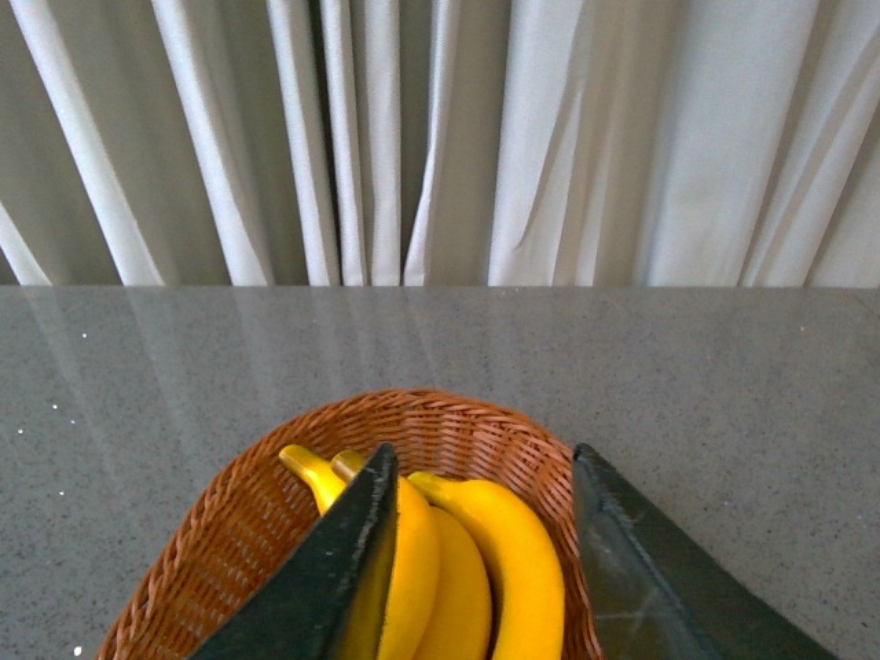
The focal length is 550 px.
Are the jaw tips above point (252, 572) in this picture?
Yes.
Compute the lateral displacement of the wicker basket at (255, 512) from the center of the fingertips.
From here, 121 mm to the left.
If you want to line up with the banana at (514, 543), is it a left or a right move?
Right, judging by the image.
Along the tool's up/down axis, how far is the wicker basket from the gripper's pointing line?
Target offset 188 mm down.
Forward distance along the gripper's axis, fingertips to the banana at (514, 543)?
The banana at (514, 543): 126 mm.
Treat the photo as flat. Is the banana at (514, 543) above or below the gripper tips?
The banana at (514, 543) appears below the gripper tips in the photo.
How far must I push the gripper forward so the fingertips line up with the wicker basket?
Approx. 157 mm.
